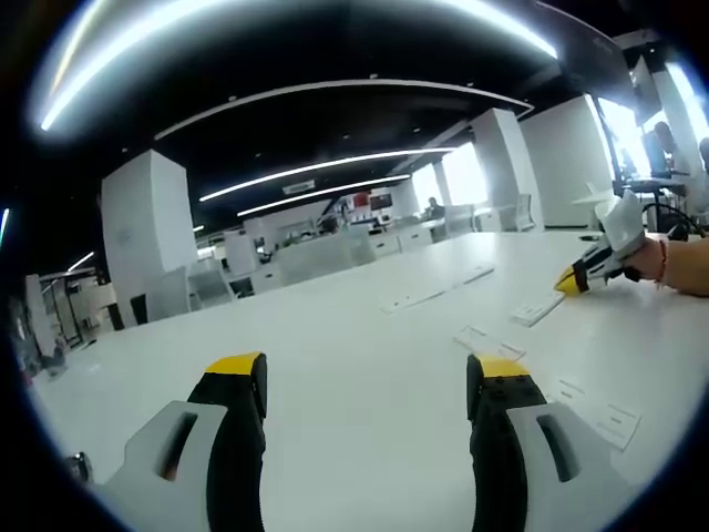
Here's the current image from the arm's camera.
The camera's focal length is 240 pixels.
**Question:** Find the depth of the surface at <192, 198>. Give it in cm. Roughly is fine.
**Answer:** Looks like 364 cm.

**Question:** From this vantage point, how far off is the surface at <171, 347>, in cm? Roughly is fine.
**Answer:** Maybe 47 cm.

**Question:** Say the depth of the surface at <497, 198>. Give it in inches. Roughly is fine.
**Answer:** It's about 143 in away.

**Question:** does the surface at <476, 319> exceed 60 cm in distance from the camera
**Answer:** No

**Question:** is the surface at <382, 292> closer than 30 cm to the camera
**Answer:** No

